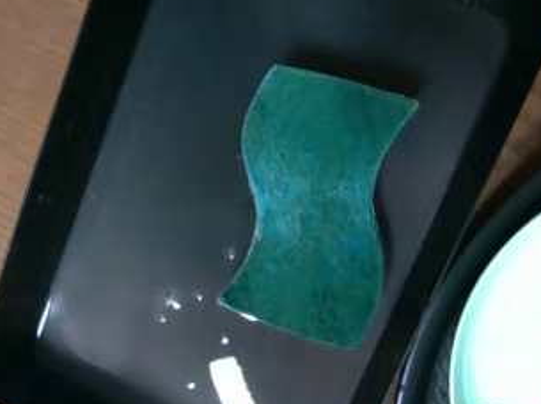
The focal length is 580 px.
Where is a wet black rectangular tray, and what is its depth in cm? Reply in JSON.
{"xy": [125, 234], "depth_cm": 30.2}
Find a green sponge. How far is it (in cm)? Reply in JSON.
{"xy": [321, 206], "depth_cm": 25.4}
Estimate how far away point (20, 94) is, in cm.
30.7
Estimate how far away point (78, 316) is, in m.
0.31
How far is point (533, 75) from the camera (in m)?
0.22
